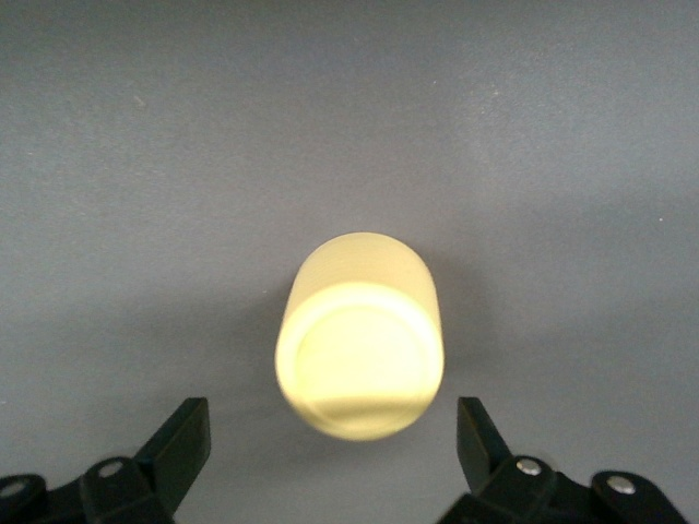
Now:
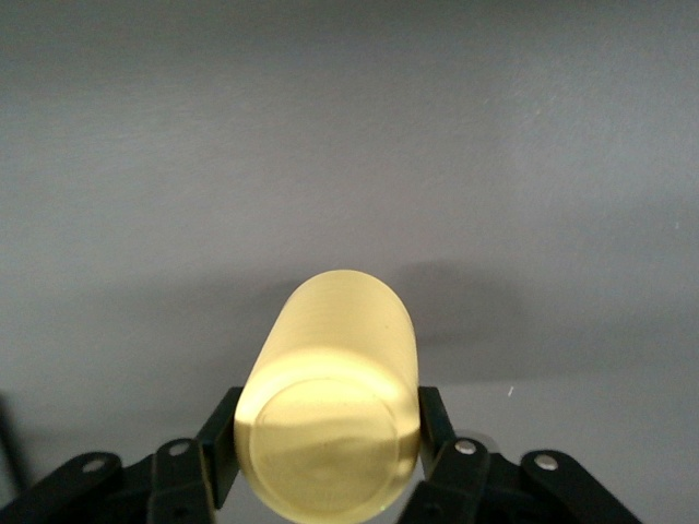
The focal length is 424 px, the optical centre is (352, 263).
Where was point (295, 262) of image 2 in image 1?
[218, 288]
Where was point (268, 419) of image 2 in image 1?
moved
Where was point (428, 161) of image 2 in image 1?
[372, 156]
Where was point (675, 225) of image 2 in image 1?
[658, 218]
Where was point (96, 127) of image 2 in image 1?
out of view
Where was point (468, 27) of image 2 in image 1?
out of view
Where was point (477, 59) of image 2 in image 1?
[422, 33]
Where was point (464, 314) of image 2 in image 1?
hidden
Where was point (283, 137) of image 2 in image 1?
[193, 134]
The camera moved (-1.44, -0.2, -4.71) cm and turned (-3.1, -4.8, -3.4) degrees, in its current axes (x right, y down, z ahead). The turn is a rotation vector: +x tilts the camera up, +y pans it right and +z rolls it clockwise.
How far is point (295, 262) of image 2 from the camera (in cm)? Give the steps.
Same point in image 1: (218, 288)
Lens distortion: small
With the camera's turn undone = (218, 288) rotated by (3.1, 4.8, 3.4) degrees = (256, 258)
Disparity in x = 256 − 295 = -39 px
Pixels from centre = 256 − 352 = -96 px
Depth = (focal length × move right − pixels from centre × move ahead) / disparity = (424 × (-1.44) − (-96) × (-4.71)) / (-39) = (-610.56 − 452.16) / (-39) = -1062.72 / (-39) = 27.2 cm
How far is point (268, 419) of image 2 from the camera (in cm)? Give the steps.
Same point in image 1: it moved, so can't triangulate
Depth by eye ≈ 12.5 cm
